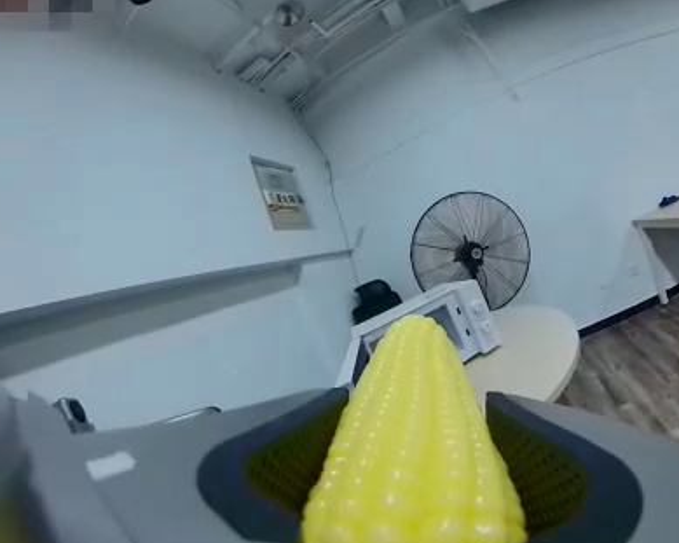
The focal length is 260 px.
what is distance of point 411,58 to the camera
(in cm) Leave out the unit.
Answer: 192.4
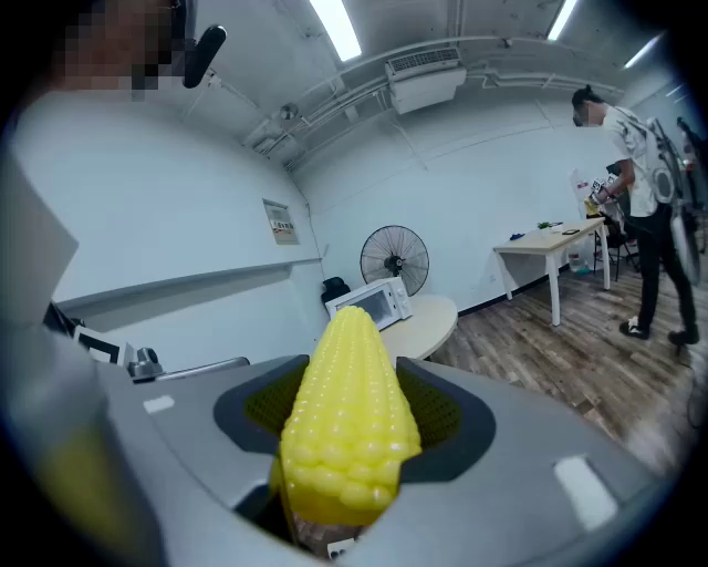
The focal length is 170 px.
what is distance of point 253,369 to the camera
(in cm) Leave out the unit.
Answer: 7.5
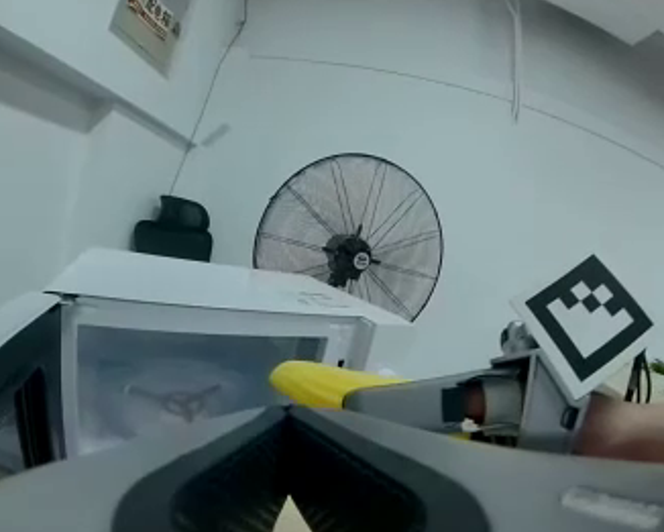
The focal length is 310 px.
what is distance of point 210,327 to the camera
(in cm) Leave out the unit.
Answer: 29.0
